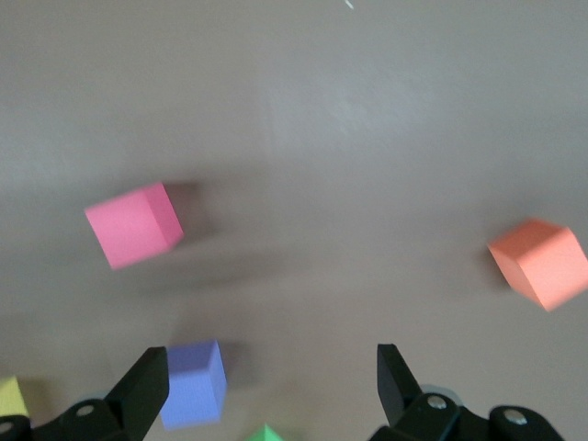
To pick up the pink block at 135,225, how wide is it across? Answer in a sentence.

I'd say 3.0 in.

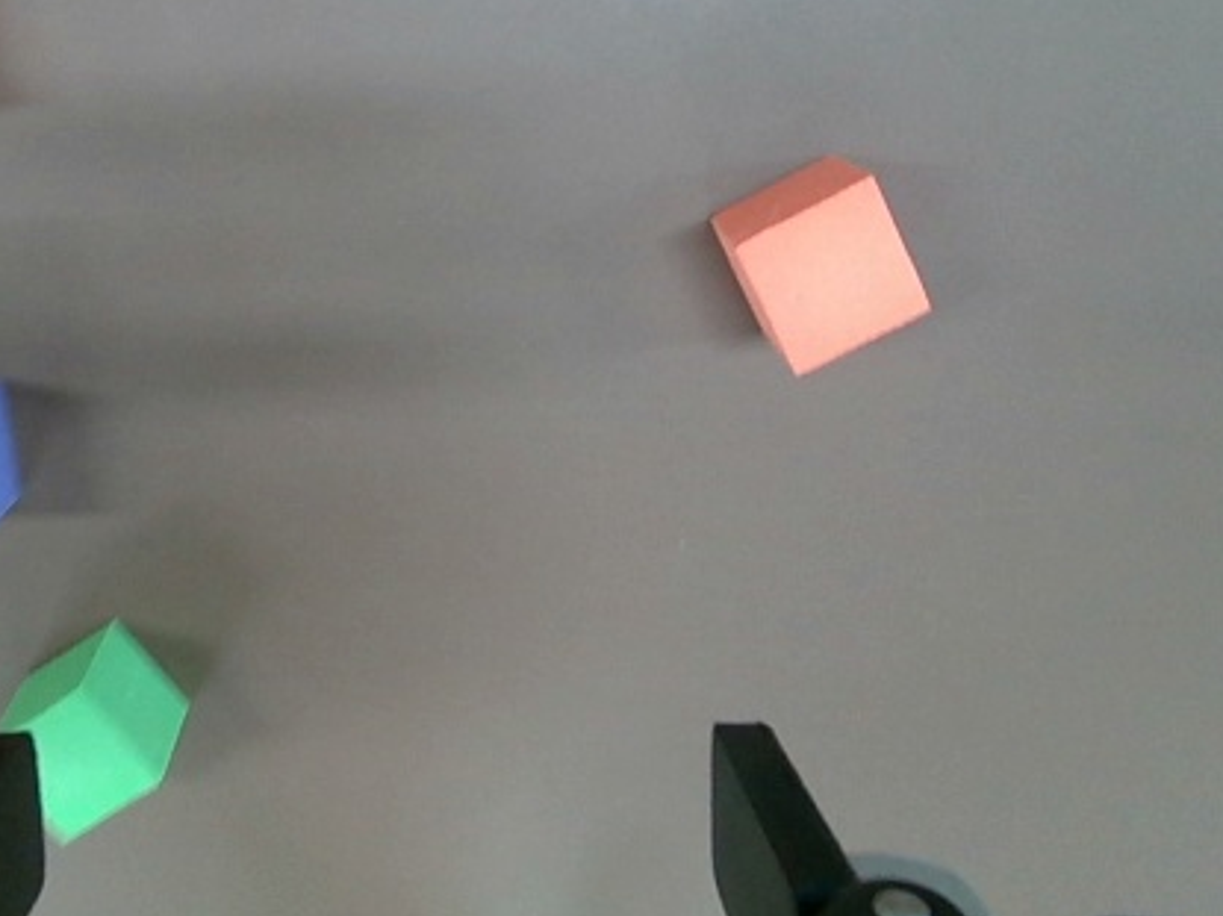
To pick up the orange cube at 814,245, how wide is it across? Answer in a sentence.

I'd say 2.5 in.

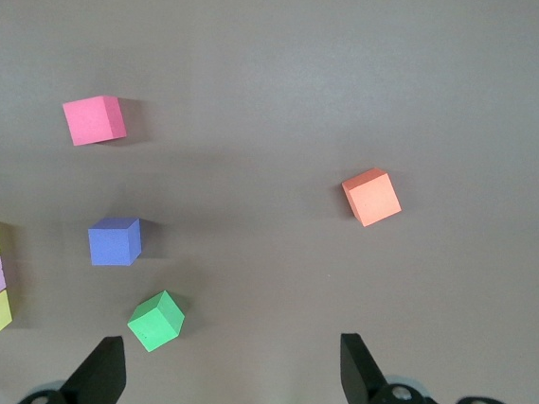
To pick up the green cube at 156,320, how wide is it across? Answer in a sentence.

I'd say 3.1 in.

